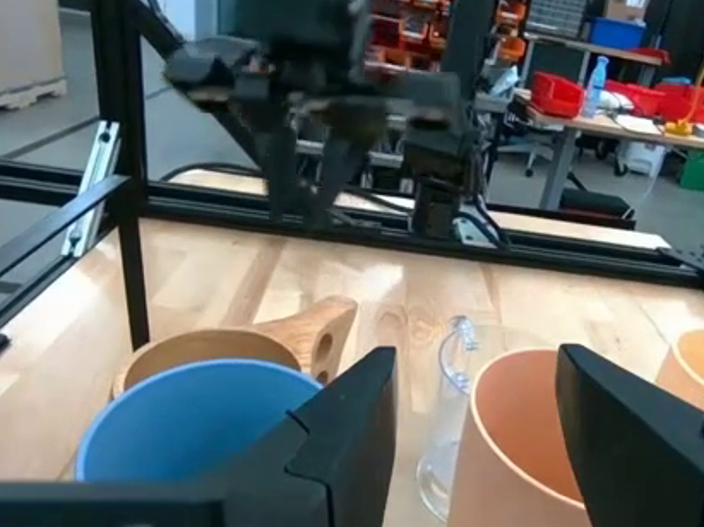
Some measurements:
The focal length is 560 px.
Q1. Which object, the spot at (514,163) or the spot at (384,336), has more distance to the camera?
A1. Between the spot at (384,336) and the spot at (514,163), the one that lies farther from the camera is the spot at (514,163).

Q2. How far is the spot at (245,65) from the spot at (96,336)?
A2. As the crow flies, the spot at (245,65) to the spot at (96,336) is 25 cm.

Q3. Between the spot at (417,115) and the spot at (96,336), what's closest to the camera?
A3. Of the spot at (417,115) and the spot at (96,336), nearest the camera position is the spot at (417,115).

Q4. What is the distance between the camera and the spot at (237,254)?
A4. The range from the camera to the spot at (237,254) is 61 cm.

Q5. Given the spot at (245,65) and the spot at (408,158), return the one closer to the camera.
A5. In this photo, of the spot at (245,65) and the spot at (408,158), the one closer to the camera is the spot at (245,65).

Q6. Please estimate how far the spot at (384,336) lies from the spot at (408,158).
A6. The vector from the spot at (384,336) to the spot at (408,158) has a length of 23 cm.

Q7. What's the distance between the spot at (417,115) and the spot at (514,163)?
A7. Measured point to point, the spot at (417,115) and the spot at (514,163) are 355 cm apart.

